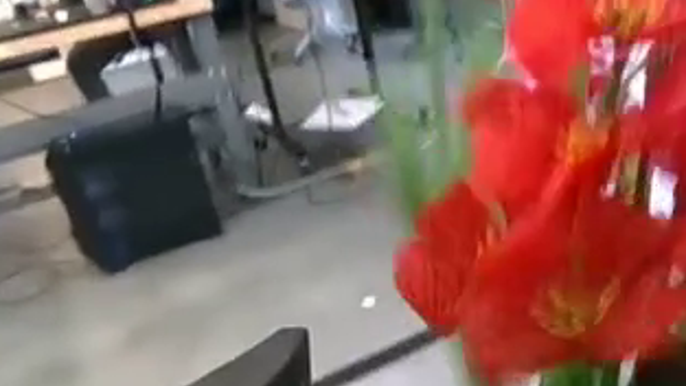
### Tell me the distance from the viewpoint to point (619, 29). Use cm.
Depth: 9 centimeters.

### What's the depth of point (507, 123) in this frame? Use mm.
Close to 92 millimeters.

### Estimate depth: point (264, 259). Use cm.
Its depth is about 255 centimeters.

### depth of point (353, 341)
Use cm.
It's roughly 199 centimeters from the lens.

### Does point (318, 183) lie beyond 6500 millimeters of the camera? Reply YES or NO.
NO

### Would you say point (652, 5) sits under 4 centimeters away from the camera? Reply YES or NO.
NO

